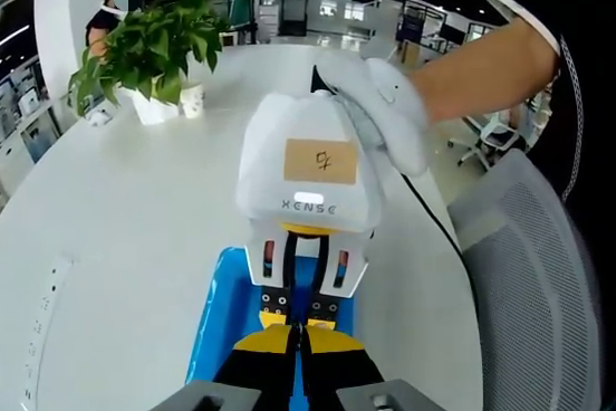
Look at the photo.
Would a gripper entering from the right border of the photo reach the potted plant sooner than one entering from the left border?
no

A crop window starts centred on the image; to bring it closer to the potted plant, should it slide right or left?
left

